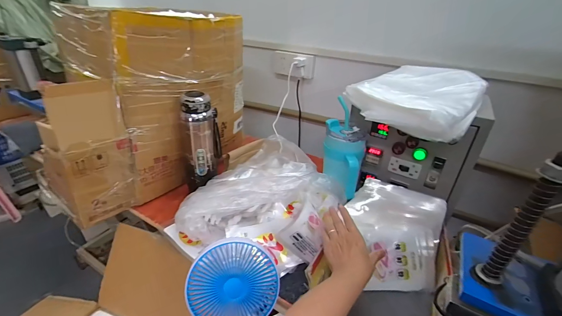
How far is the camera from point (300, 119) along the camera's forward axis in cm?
118.8

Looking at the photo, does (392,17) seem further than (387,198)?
Yes

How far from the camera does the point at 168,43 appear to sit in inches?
25.58

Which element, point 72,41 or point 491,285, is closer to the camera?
point 491,285

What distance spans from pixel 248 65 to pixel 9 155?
5.401 feet

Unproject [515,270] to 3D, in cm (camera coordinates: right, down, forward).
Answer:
(31.0, 14.9, 35.7)

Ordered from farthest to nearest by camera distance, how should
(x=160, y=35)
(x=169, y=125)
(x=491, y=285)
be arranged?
(x=169, y=125)
(x=160, y=35)
(x=491, y=285)

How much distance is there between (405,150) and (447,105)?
145mm

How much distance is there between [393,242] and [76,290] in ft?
5.72

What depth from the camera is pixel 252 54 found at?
122.3 cm

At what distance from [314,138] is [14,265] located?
176.4 cm

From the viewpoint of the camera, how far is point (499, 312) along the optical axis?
1.029ft

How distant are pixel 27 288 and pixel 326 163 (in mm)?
1744

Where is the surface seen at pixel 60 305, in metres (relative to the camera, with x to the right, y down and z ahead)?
(-0.682, 0.454, 0.833)

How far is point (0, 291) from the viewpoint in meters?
1.37

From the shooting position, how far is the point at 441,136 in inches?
20.99

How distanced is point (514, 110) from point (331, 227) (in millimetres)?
438

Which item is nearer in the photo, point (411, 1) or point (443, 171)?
point (443, 171)

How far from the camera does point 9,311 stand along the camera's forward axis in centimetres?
126.6

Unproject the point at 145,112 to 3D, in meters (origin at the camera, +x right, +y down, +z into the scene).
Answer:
(-0.348, -0.117, 0.694)

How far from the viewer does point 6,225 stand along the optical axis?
1.57 meters

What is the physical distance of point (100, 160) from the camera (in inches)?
25.41

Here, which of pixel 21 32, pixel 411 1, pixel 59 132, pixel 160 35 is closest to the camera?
pixel 59 132
